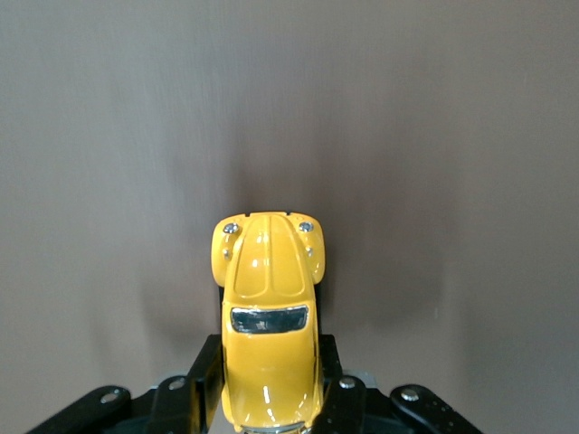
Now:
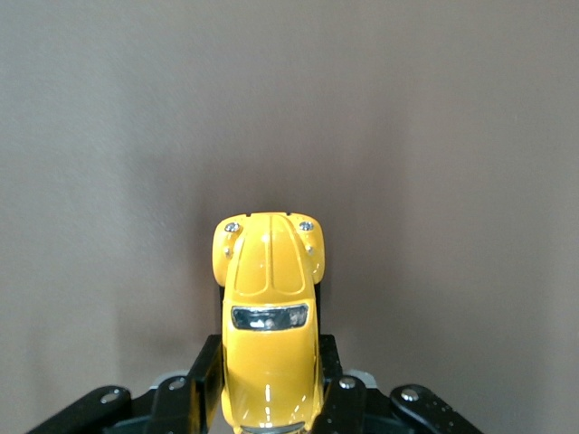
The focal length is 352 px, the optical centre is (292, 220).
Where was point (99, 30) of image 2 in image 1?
out of view
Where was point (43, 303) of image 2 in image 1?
out of view
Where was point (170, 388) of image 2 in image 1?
on the gripper
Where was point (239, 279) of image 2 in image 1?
moved
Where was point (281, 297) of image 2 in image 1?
moved
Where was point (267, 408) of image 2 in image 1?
moved
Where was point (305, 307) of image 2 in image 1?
moved
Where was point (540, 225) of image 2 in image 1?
out of view
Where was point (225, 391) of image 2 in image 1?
moved
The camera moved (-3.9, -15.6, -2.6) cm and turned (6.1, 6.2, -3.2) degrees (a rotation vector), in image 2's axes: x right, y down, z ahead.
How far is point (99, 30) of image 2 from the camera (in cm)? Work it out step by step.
In image 1: out of view, so can't triangulate
Depth: about 14.4 cm
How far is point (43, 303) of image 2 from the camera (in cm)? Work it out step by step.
In image 1: out of view, so can't triangulate
Depth: about 14.7 cm
